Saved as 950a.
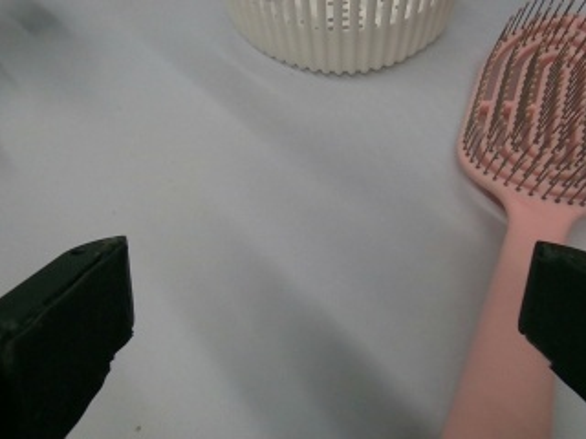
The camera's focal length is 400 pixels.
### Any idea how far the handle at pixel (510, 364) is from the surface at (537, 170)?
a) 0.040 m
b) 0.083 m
b) 0.083 m

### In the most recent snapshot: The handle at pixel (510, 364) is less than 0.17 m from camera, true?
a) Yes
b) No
a) Yes

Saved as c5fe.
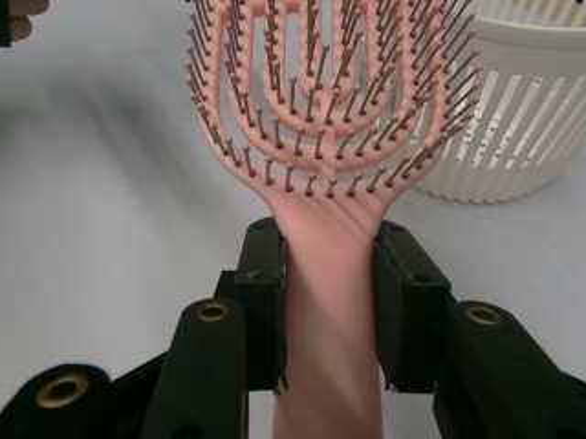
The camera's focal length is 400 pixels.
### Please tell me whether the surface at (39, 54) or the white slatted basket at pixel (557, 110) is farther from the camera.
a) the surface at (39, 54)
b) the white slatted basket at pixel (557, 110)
a) the surface at (39, 54)

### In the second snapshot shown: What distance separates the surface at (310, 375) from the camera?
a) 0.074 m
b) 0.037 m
a) 0.074 m

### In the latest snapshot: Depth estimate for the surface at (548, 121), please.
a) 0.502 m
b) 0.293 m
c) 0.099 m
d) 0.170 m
d) 0.170 m

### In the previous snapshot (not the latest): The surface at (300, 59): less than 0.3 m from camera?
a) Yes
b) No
a) Yes

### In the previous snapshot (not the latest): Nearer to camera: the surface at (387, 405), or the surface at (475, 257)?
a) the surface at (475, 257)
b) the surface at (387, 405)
b) the surface at (387, 405)

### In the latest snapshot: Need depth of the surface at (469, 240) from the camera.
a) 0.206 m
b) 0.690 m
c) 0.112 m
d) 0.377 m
a) 0.206 m

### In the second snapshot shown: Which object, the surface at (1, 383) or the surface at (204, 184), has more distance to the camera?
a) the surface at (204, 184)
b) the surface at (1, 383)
a) the surface at (204, 184)

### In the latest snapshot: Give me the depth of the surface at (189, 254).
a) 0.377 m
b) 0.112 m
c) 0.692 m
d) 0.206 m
d) 0.206 m

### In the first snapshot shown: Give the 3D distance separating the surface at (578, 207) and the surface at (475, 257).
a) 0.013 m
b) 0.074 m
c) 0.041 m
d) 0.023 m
c) 0.041 m

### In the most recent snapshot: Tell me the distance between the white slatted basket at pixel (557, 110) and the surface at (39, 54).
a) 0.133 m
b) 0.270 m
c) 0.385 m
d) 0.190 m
c) 0.385 m

